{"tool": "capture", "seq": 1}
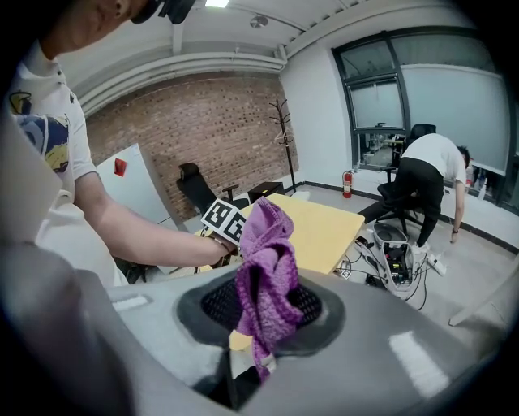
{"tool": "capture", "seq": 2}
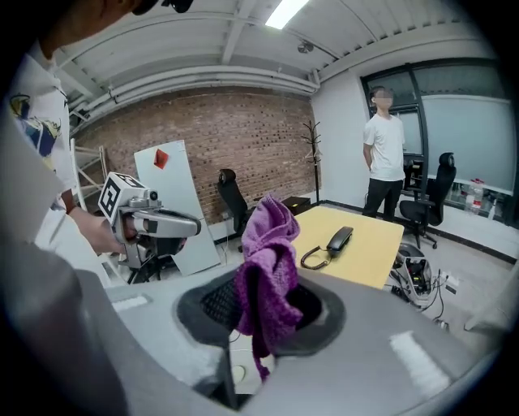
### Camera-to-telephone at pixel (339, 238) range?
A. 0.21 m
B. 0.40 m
B.

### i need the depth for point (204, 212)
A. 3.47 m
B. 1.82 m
B.

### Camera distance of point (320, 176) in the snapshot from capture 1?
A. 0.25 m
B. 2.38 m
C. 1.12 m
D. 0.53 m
B.

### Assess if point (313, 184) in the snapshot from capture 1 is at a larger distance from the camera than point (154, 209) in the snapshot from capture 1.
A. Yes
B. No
A.

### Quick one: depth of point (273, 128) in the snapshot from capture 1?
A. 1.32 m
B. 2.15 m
B.

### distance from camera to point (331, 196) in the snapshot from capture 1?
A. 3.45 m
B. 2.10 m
B.

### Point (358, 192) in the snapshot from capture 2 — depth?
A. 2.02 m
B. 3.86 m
A.

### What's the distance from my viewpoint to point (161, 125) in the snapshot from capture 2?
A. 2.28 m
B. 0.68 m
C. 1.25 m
C.

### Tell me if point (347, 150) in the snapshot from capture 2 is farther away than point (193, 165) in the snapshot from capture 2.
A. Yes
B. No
A.

